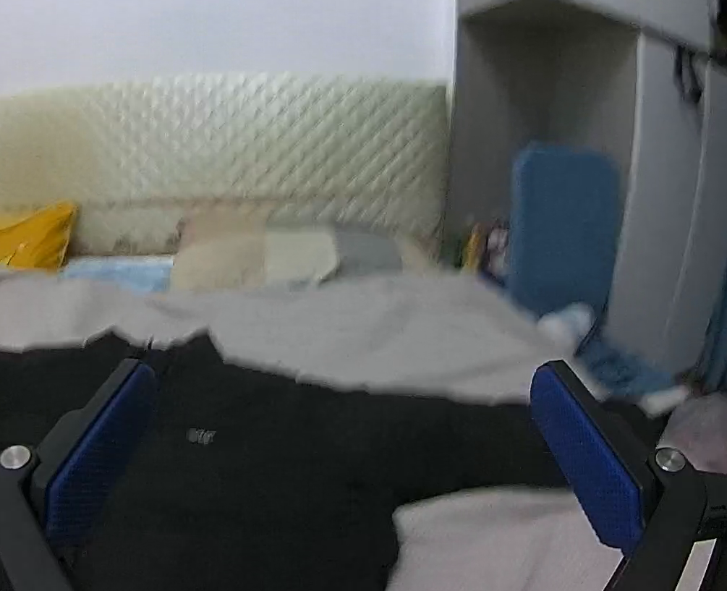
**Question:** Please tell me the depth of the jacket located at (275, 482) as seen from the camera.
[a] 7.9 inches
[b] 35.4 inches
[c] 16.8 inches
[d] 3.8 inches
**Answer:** c

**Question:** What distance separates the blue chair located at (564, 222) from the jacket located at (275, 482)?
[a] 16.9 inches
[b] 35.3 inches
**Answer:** b

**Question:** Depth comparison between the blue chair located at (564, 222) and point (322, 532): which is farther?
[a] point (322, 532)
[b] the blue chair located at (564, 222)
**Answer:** b

